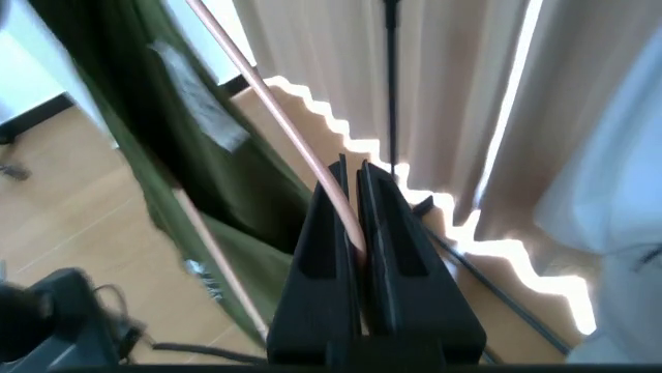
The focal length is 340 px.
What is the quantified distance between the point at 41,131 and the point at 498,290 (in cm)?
263.7

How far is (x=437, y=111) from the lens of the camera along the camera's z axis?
89.8 cm

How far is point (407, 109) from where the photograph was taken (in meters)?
0.955

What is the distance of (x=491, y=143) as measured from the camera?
0.802m

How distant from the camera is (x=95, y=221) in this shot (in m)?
1.560

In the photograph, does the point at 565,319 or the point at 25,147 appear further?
the point at 25,147

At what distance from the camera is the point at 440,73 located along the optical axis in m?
0.802

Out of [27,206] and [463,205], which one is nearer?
[463,205]

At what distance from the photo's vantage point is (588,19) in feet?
1.663

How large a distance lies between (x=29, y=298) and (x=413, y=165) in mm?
967

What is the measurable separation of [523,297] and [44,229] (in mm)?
2027

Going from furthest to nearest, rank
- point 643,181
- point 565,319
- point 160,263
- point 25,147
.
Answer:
1. point 25,147
2. point 160,263
3. point 565,319
4. point 643,181

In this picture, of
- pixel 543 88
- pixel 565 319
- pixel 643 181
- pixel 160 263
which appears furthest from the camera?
pixel 160 263

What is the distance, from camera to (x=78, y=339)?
0.423 m

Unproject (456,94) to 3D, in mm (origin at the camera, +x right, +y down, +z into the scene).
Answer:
(314, -234, 833)

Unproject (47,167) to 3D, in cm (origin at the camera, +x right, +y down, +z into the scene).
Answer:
(-158.6, -12.7, 187.6)

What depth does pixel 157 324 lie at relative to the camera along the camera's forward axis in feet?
3.903

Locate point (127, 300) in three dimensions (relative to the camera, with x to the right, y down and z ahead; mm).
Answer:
(-768, 422, 1277)

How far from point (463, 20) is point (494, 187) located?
434 mm

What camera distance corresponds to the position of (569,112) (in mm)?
634

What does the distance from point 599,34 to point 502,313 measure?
2.390 ft

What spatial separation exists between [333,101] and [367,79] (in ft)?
0.868
